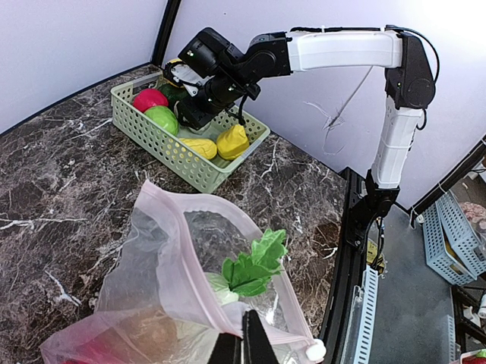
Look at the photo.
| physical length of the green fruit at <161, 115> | 7 centimetres |
